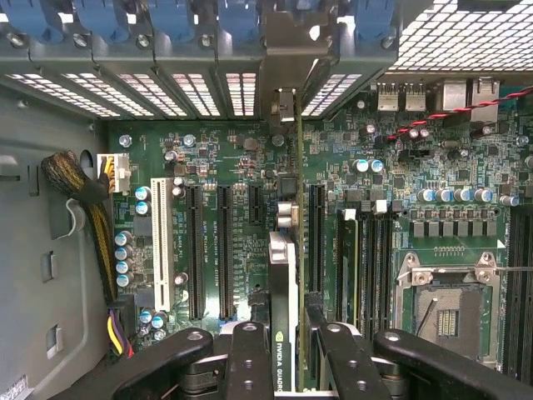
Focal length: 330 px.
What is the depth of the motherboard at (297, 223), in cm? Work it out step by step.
Physical span ≈ 28.4 cm
Opposite edges: (113, 211), (524, 238)
Span in the image = √((524 − 113)² + (238 − 211)²) = 412 px
Depth = focal length × physical span ÷ span in the image = 330 × 28.4 ÷ 412 = 22.7 cm
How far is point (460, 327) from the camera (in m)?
0.23
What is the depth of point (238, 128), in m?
0.22
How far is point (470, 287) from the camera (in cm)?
22.9
